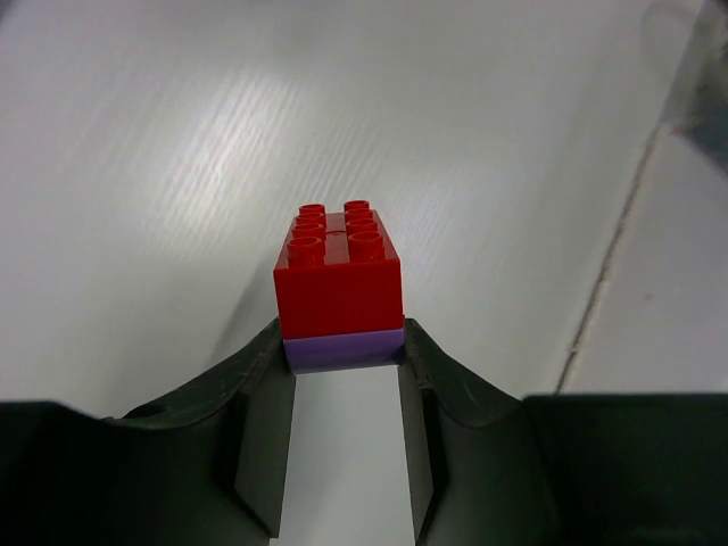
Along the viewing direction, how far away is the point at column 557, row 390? 29.4 cm
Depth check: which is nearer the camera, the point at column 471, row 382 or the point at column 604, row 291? The point at column 471, row 382
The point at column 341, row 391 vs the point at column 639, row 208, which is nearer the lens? The point at column 341, row 391
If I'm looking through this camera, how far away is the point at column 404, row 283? 25.4 cm
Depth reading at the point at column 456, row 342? 26.6 cm
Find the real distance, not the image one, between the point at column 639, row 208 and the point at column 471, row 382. 29.4 cm
